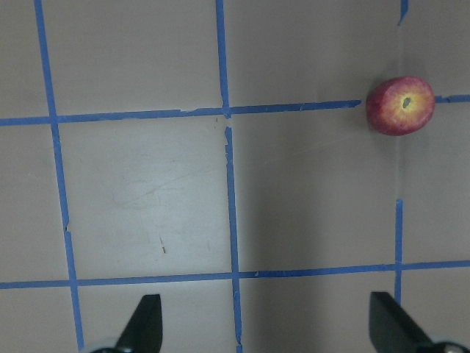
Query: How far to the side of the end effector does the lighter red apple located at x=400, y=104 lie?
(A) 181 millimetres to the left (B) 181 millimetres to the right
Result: (B)
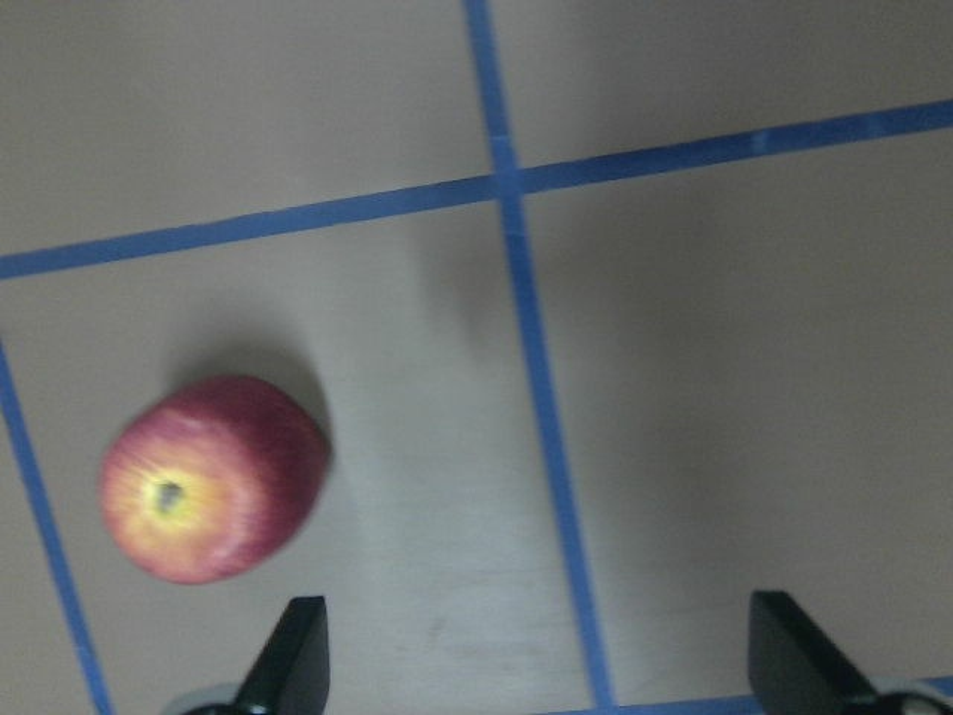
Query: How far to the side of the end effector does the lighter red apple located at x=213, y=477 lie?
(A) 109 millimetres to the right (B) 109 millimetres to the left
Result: (B)
